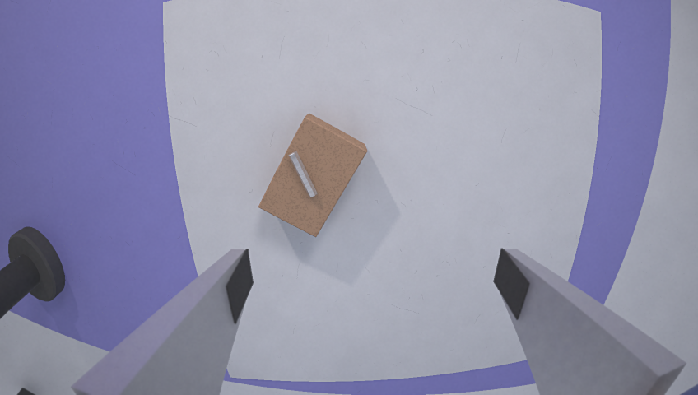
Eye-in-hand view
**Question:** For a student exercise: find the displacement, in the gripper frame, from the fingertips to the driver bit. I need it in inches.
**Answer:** Roughly 1.6 inches left, 0.2 inches up and 4.0 inches forward.

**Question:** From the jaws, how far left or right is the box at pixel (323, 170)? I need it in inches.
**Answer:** I'd say 1.1 inches left.

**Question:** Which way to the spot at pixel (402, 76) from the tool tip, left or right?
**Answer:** Right, judging by the image.

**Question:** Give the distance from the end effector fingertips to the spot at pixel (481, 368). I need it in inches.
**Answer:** About 11.6 inches straight-line.

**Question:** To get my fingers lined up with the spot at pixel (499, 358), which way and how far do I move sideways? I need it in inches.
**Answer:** 6.1 inches right, more or less.

